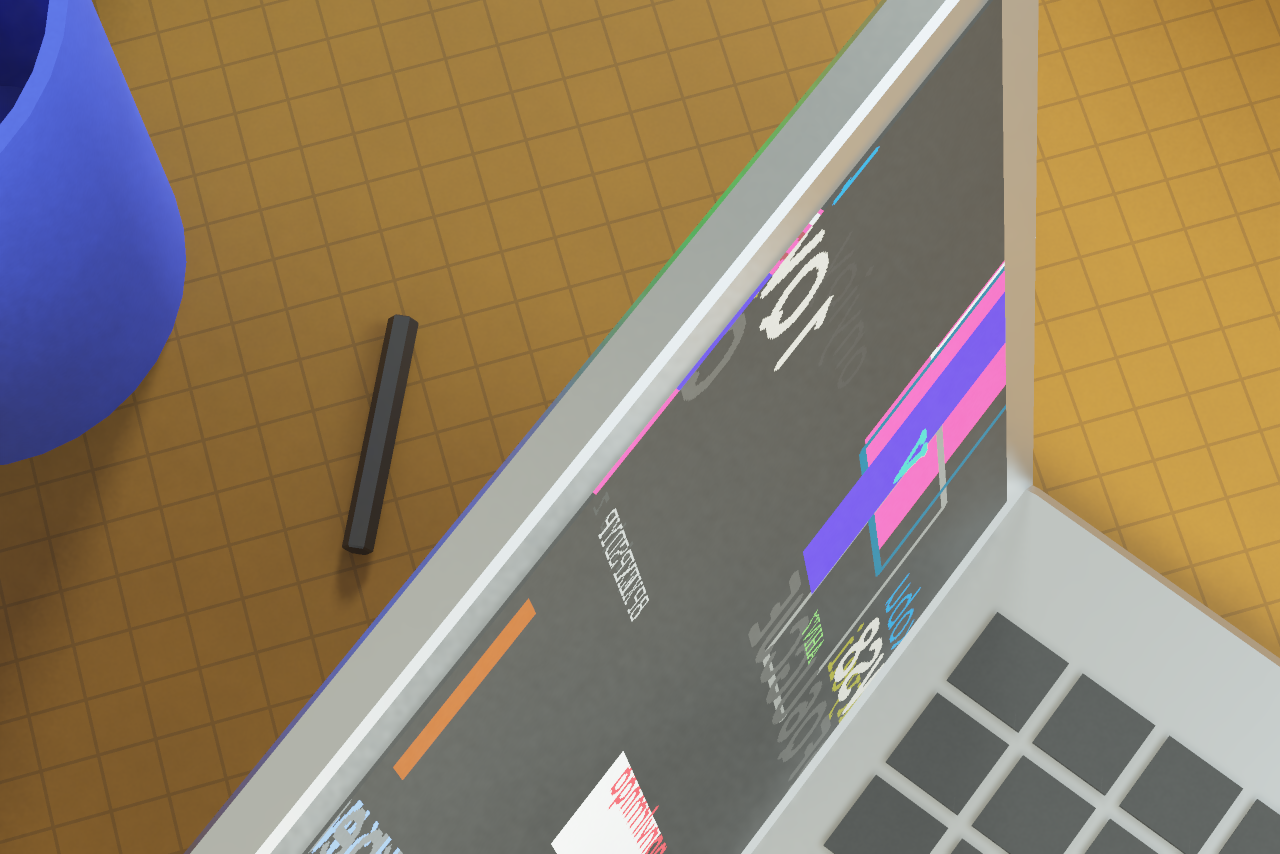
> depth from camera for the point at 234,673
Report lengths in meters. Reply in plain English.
Estimated at 0.514 metres.
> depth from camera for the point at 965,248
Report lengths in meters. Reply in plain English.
Estimated at 0.393 metres.
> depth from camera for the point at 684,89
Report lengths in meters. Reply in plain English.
Estimated at 0.551 metres.
